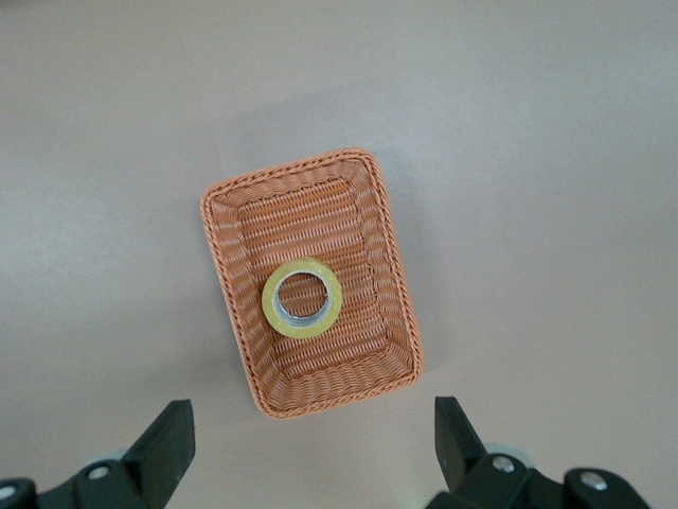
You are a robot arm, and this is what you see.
Should you shift left or right to be lined up with the tape at (300, 328)?

left

The tape at (300, 328): how far in front of the fingers, along the direction the hand points? Measure in centimeters.

approximately 41.8 centimeters

